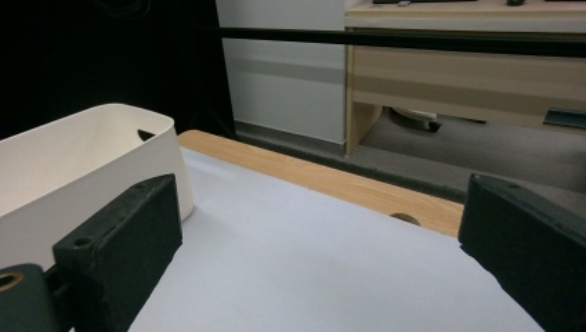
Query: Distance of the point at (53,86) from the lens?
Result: 98 cm
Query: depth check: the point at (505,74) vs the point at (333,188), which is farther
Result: the point at (505,74)
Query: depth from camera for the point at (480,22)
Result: 104 cm
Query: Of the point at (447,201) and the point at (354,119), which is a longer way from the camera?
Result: the point at (354,119)
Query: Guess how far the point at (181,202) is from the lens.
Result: 42 cm
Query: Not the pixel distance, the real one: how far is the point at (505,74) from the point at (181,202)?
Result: 125 cm
